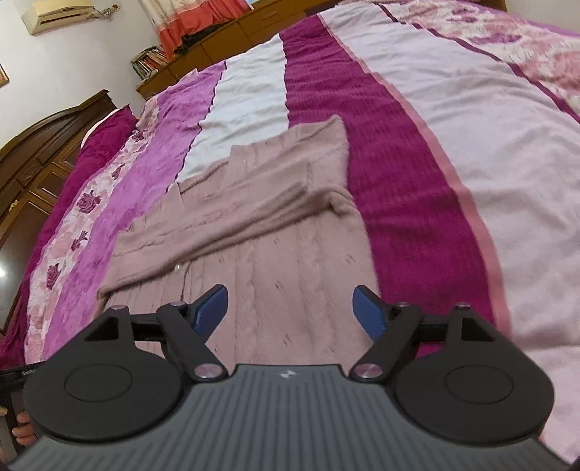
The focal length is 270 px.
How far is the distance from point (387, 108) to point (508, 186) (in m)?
0.20

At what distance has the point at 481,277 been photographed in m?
0.15

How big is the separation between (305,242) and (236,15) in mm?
2580

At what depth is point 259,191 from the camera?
1.076ft

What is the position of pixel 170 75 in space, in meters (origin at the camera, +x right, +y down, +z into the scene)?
(-1.123, -1.402, 2.092)

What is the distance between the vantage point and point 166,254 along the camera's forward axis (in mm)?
338

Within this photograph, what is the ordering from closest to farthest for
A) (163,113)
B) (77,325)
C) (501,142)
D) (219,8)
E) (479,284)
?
1. (479,284)
2. (501,142)
3. (77,325)
4. (163,113)
5. (219,8)

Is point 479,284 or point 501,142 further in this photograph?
point 501,142

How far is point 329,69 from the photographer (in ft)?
1.81

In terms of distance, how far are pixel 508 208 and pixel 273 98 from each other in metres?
0.56

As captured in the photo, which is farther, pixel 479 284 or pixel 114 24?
pixel 114 24

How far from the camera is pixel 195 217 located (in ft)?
1.21

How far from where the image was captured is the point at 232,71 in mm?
935

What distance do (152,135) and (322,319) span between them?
1246mm

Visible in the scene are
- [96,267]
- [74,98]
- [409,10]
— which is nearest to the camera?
[96,267]

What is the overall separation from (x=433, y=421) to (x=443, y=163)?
0.25m

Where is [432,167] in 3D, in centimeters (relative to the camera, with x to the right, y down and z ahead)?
(13.9, -5.5, 23.5)

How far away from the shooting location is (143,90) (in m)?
2.16

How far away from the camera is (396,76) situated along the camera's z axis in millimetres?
379

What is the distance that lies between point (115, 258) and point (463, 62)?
0.71 metres

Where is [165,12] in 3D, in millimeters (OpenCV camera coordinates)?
(-1187, -2027, 1774)

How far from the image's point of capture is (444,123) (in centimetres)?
26.2

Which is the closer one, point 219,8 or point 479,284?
point 479,284
